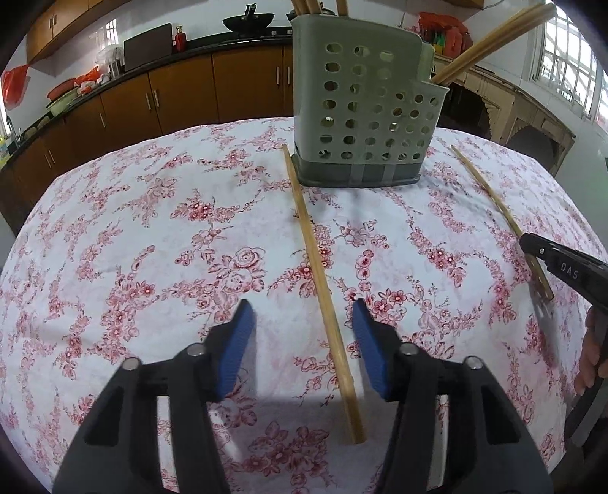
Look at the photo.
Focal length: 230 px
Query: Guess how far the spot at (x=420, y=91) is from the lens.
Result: 13.5 cm
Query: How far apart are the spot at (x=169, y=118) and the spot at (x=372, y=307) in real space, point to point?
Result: 148.3 cm
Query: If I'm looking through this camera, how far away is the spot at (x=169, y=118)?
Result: 105.7 cm
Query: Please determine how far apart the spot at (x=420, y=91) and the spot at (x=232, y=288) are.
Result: 19.9 cm
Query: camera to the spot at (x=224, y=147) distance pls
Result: 25.0 cm
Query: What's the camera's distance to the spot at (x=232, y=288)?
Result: 13.7 cm
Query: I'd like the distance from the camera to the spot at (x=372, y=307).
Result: 13.1 cm
